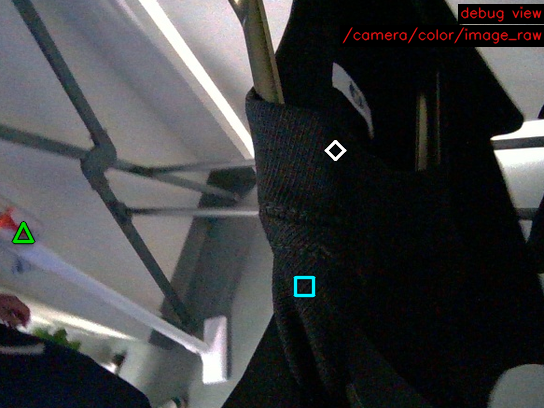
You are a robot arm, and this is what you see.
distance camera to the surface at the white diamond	7.1 cm.
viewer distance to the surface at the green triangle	83.6 cm.
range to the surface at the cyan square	6.8 cm.
